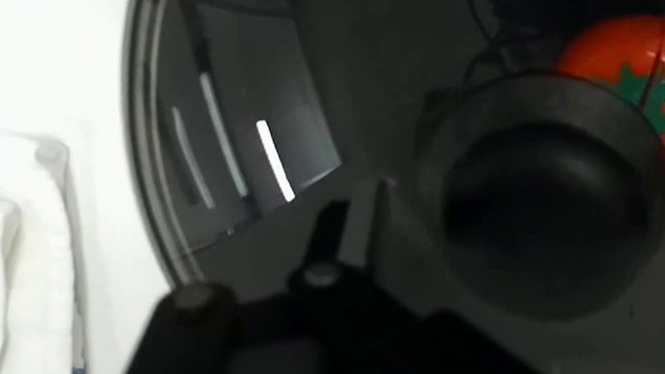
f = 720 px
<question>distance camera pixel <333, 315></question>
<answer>11.0 centimetres</answer>
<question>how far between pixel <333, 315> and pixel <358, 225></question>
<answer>2.9 centimetres</answer>
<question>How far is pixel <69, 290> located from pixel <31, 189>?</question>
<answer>5.5 centimetres</answer>
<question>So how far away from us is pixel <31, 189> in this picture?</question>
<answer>38.2 centimetres</answer>
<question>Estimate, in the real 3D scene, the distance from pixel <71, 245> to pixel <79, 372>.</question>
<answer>7.6 centimetres</answer>
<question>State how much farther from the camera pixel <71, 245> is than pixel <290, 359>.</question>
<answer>27.3 centimetres</answer>
